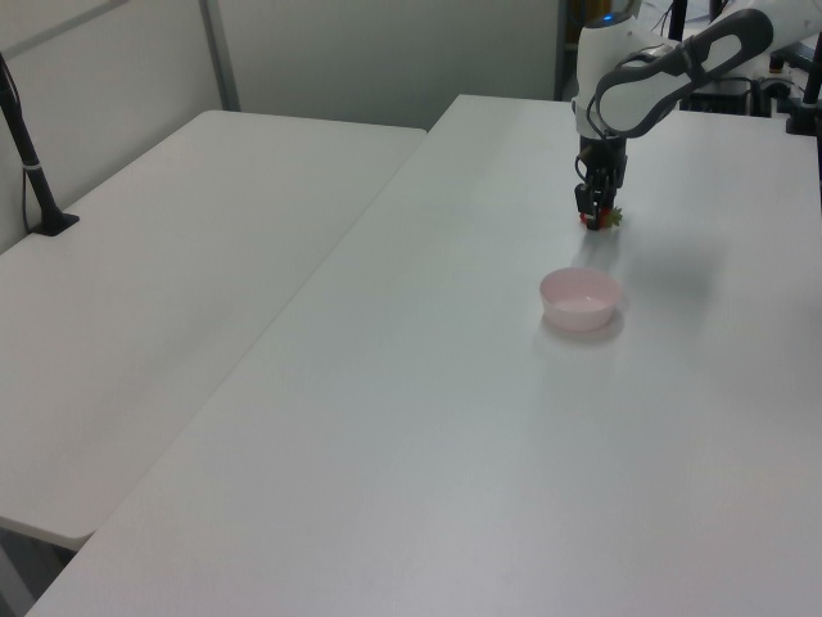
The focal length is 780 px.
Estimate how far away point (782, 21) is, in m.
0.95
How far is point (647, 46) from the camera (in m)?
1.14
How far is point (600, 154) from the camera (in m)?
1.27
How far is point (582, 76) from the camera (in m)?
1.20
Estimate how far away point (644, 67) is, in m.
1.06
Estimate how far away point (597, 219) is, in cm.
135.3
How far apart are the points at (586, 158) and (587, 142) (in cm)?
3.0
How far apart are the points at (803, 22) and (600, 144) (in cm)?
36.2
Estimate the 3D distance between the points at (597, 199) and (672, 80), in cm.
31.4
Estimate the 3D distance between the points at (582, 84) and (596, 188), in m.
0.18
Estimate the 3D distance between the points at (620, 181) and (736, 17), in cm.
43.6
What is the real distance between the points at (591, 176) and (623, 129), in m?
0.20
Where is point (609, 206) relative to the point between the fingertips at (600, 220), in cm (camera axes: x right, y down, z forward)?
1.6, -2.5, 0.1
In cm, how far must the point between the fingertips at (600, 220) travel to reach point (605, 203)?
3.2
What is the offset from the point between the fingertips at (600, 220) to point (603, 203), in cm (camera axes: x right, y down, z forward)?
0.6, -3.1, 0.7
